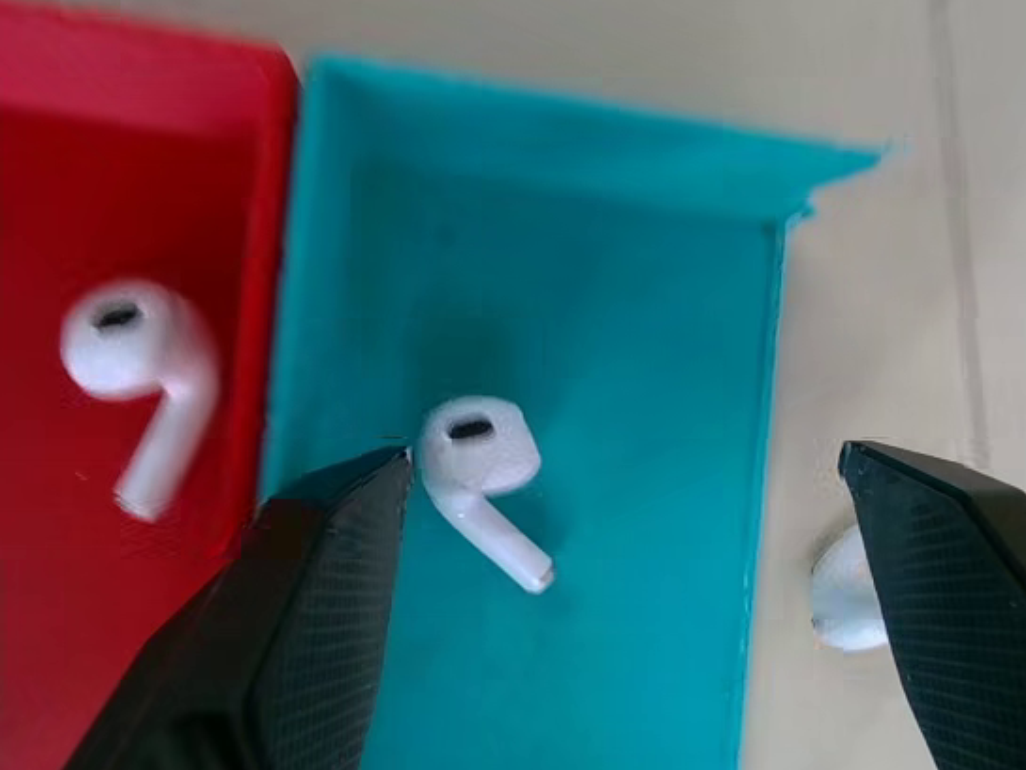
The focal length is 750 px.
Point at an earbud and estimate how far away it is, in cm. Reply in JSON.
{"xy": [136, 341], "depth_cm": 12.9}
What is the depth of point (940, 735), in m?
0.077
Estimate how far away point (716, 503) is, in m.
0.168
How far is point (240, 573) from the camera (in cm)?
6.5
